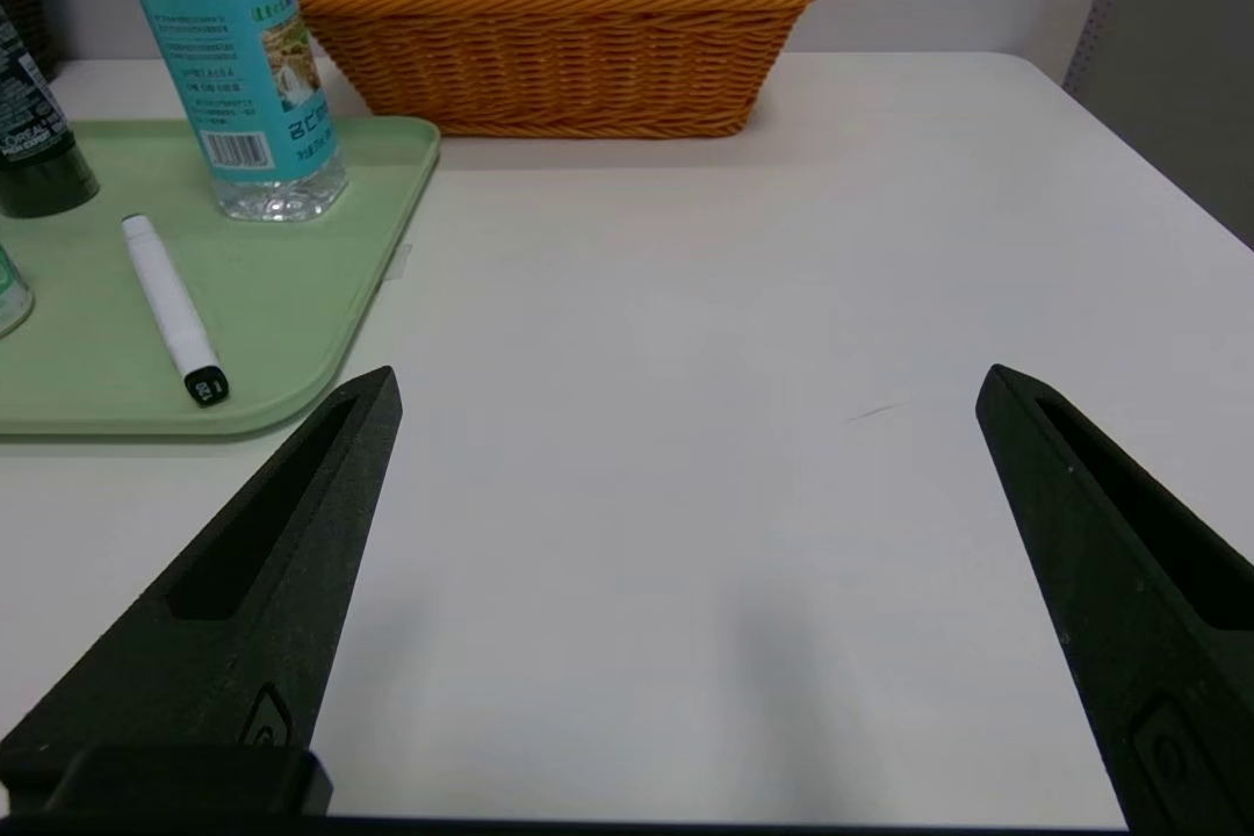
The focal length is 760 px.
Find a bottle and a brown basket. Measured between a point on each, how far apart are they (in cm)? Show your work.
Bottle: pixel (236, 42), depth: about 31.5 cm
Brown basket: pixel (504, 67), depth: about 41.2 cm
Gap in the image plane: about 10.4 cm
Depth gap = 41.2 - 31.5 = 9.7 cm
Distance = sqrt(gap in the image plane^2 + depth gap^2) = sqrt(10.4^2 + 9.7^2) = 14.2 cm
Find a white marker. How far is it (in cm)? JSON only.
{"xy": [179, 323], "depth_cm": 28.6}
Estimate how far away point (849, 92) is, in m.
0.488
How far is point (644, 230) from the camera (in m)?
0.360
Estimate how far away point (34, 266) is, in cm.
34.2
